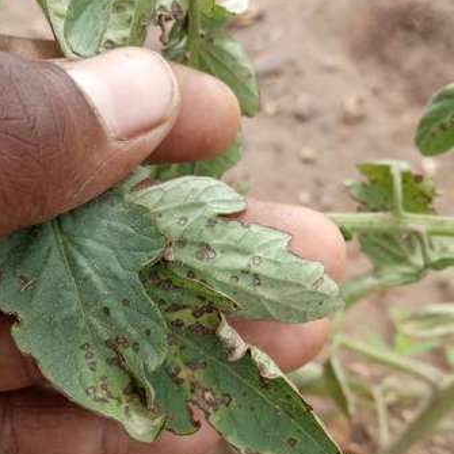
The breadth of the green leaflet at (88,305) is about 2.5 centimetres.
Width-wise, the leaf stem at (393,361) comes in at 0.4 centimetres.
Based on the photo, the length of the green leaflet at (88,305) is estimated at 4.2 centimetres.
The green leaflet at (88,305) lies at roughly 25.7 centimetres from the camera.
